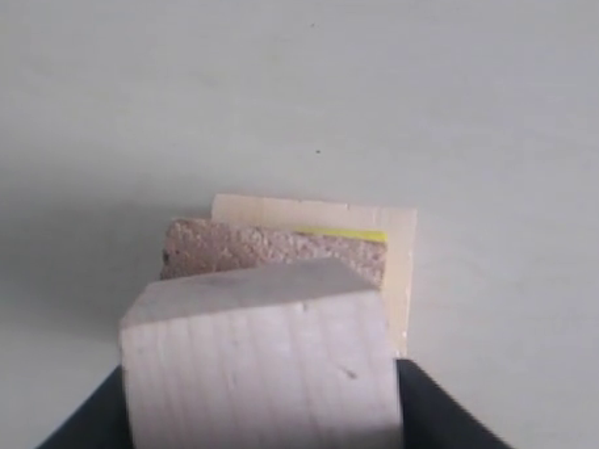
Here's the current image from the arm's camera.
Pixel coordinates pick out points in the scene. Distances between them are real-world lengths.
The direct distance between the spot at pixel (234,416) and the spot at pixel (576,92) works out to 297 millimetres.
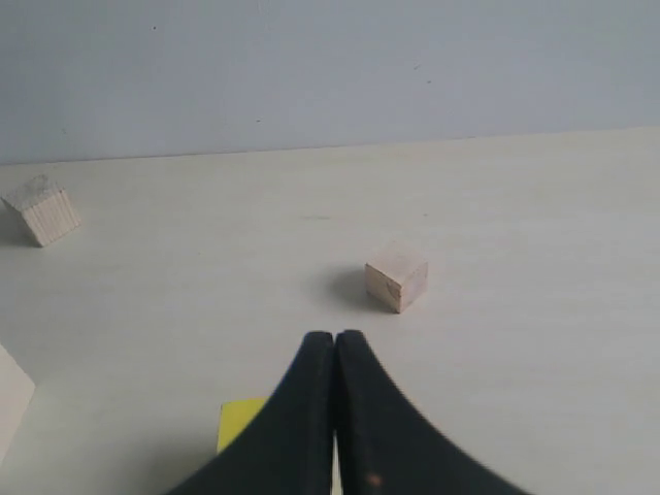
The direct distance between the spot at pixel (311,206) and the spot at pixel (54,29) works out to 345 millimetres.
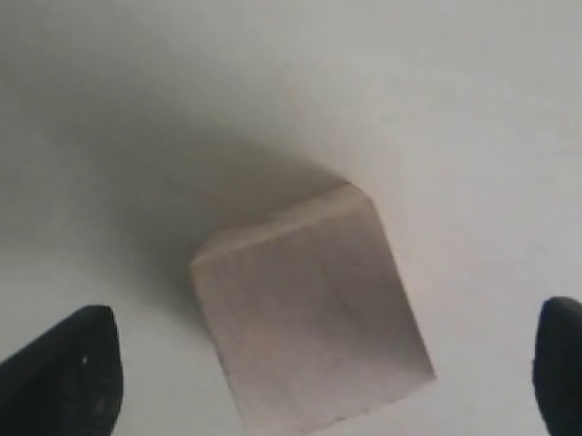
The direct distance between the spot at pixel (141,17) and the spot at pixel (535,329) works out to 131 millimetres.
